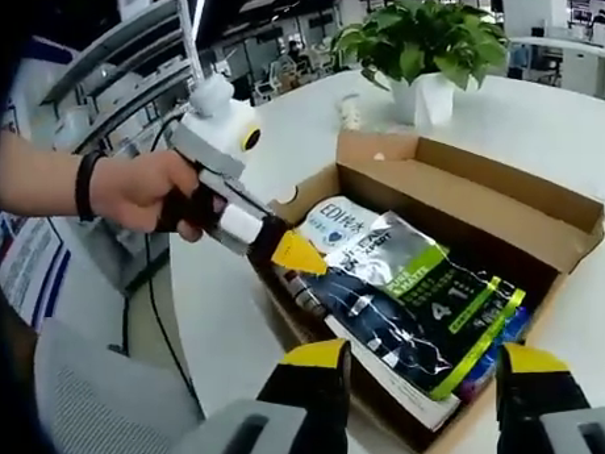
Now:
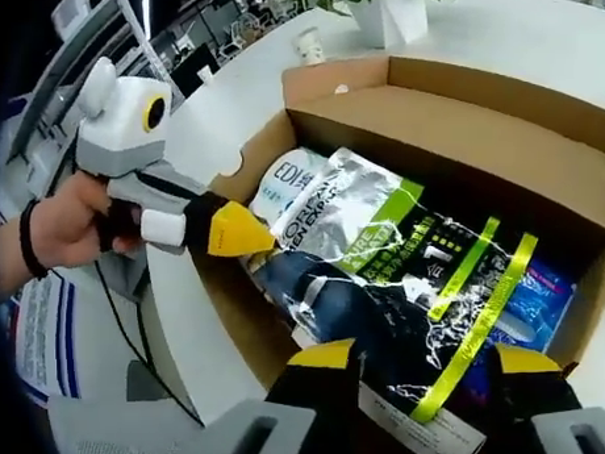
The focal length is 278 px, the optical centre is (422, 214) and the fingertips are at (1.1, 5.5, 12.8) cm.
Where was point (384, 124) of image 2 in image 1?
[413, 189]
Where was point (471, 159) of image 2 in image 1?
[474, 222]
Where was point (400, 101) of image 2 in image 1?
[422, 174]
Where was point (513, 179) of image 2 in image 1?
[502, 237]
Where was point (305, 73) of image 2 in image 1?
[353, 137]
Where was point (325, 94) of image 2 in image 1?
[366, 157]
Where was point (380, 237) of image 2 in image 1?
[417, 277]
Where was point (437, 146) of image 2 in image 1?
[450, 210]
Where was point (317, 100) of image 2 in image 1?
[361, 161]
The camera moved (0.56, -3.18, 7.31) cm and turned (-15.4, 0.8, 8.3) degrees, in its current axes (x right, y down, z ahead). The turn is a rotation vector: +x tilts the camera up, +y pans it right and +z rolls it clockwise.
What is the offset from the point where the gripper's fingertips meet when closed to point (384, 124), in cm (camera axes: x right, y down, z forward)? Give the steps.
In image 1: (413, 189)
Lens distortion: too large to triangulate
Estimated depth ≈ 19.2 cm
Right of the camera ≈ -2.7 cm
Down from the camera ≈ -6.6 cm
From the fingertips = (right, down, depth) − fingertips = (-2.7, -6.6, 19.2) − (1.1, 5.5, 12.8) = (-3.8, -12.1, 6.4) cm
Would closing now pinch that exact spot? no
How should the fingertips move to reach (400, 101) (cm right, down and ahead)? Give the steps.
In image 1: (422, 174)
Lens distortion: small
Without the rotation = (422, 174) rotated by (15.4, -0.8, -8.3) degrees = (406, 94)
Parallax in y = 94 − 101 = -7 px, too small to triangulate
Estimated depth ≈ 25.6 cm
Right of the camera ≈ -2.2 cm
Down from the camera ≈ -11.1 cm
From the fingertips = (right, down, depth) − fingertips = (-2.2, -11.1, 25.6) − (1.1, 5.5, 12.8) = (-3.3, -16.6, 12.8) cm
Would closing now pinch that exact spot? no
